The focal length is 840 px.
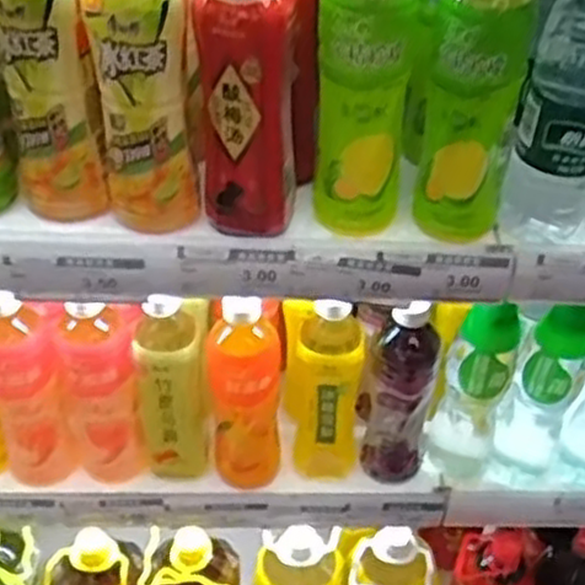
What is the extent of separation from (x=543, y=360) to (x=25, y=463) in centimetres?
49.9

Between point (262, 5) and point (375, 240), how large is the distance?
0.617 feet

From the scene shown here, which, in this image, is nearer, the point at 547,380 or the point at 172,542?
the point at 547,380

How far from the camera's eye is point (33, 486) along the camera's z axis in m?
0.834

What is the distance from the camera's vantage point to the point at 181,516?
0.833 metres

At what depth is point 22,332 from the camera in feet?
2.444

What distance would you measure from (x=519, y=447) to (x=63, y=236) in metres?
0.557

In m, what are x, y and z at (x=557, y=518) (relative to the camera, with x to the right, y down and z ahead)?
(0.275, 0.234, 0.844)

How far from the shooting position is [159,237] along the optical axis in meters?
0.628

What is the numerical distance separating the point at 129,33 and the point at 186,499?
1.517ft

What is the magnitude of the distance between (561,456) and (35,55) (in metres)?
0.632

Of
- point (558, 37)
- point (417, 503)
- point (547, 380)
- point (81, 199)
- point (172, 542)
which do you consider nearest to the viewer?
point (558, 37)

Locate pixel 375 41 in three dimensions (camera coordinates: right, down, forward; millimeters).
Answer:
(53, -157, 545)

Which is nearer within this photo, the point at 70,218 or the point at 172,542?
the point at 70,218

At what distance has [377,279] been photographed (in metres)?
0.636

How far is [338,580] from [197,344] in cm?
36.9

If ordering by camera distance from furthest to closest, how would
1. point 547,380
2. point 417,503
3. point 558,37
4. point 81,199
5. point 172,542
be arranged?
point 172,542, point 417,503, point 547,380, point 81,199, point 558,37

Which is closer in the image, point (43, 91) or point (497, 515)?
point (43, 91)

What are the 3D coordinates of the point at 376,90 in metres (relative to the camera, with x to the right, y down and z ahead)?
(0.056, -0.132, 0.564)

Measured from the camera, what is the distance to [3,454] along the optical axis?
0.839 meters

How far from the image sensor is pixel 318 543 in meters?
0.898

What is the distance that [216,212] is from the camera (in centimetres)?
63.0

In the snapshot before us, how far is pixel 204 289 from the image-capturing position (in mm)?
641
